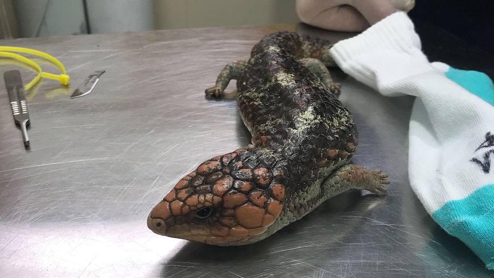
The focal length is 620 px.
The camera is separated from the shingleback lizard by 16.1 in.
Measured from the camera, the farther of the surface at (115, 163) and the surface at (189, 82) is the surface at (189, 82).
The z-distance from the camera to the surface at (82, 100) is 22.1 in.
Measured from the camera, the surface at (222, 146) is 19.7 in away.
